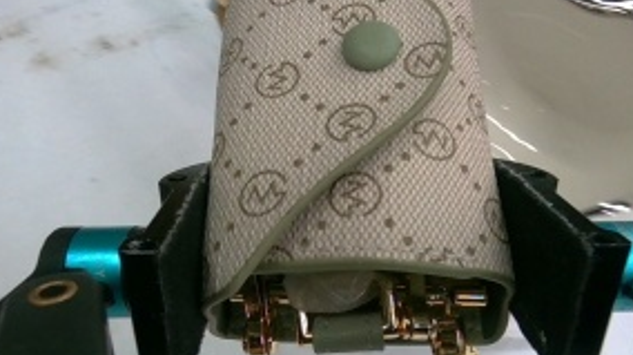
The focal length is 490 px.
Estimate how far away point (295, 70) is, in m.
0.092
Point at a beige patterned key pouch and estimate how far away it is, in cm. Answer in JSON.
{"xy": [355, 224], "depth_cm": 7.9}
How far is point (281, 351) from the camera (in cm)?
20.7
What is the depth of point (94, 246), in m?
0.078
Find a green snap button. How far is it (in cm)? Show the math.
Pixel: (371, 45)
Edges: (345, 33), (395, 58)
Size in the image = √((395 − 345)² + (58 − 33)²) = 56 px
True size ≈ 1.0 cm
Depth = focal length × true size / size in the image = 490 × 1.0 / 56 = 8.8 cm
